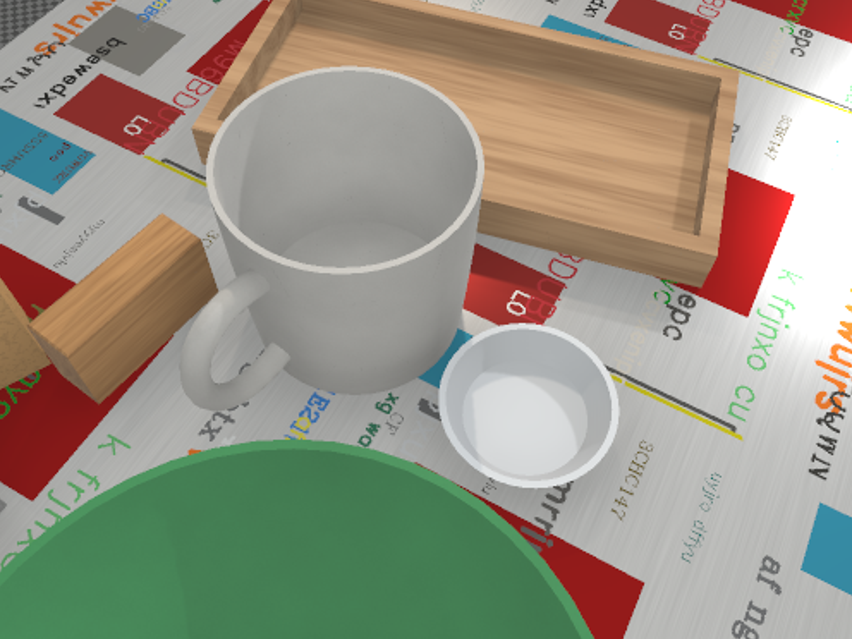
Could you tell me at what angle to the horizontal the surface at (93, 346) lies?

89°

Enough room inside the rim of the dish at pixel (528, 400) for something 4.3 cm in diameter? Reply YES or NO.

YES

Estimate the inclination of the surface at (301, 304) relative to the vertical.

1°

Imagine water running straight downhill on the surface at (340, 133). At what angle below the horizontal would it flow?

89°

